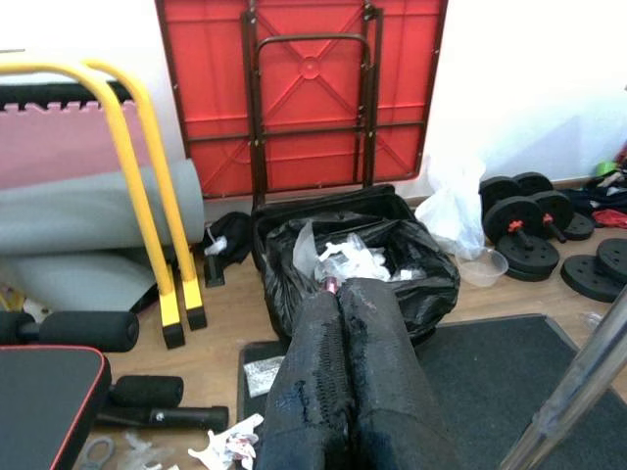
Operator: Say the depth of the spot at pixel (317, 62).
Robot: 1146 mm
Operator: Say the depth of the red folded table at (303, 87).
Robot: 1176 mm
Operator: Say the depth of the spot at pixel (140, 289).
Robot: 1104 mm
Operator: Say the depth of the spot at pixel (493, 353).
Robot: 1009 mm
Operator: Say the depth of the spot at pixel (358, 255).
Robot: 1034 mm
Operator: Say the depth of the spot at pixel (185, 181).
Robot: 1115 mm
